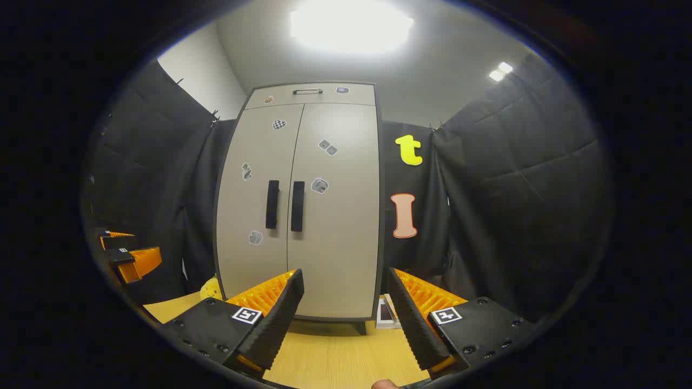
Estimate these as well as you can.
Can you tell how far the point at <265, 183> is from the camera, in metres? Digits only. 0.461
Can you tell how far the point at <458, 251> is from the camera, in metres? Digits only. 0.811
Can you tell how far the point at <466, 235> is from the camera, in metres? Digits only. 0.758
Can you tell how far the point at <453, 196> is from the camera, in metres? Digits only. 0.890
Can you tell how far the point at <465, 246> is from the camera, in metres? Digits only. 0.759
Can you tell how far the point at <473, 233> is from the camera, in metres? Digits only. 0.714
